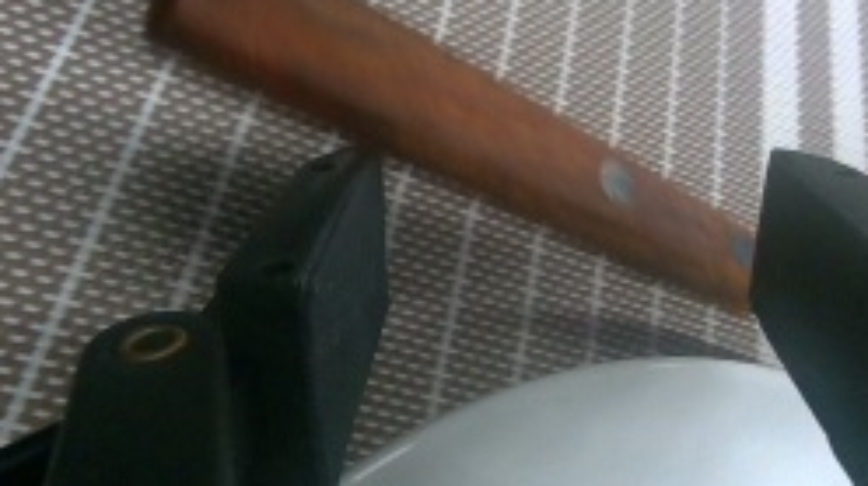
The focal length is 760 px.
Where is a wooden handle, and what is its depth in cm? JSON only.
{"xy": [243, 12], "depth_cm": 10.3}
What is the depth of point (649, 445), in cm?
9.7
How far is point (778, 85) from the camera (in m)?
0.176
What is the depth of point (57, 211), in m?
0.097
